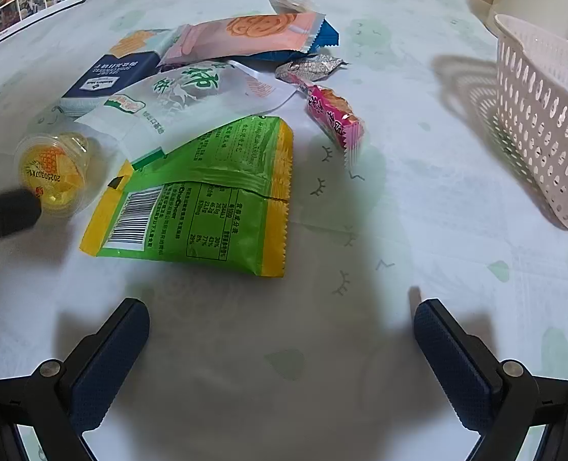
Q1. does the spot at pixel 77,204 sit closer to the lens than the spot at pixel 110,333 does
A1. no

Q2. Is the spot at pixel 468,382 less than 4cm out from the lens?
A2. no

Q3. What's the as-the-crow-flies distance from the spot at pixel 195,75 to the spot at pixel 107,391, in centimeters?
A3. 15.0cm

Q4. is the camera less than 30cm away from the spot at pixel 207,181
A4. yes

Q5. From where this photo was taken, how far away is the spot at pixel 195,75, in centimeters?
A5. 14.7cm

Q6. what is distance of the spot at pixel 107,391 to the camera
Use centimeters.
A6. 7.4cm

